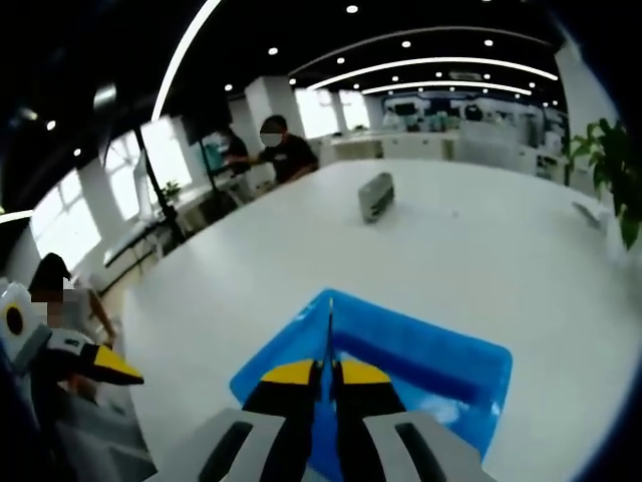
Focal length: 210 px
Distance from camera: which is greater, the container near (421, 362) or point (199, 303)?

point (199, 303)

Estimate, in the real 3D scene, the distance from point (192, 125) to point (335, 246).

67.4 inches

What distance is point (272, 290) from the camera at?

11.6 inches

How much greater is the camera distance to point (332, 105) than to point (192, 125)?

132.1 inches

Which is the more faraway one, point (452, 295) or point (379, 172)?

point (379, 172)

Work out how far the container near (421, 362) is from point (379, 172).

28.6 inches

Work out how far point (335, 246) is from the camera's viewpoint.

14.0 inches

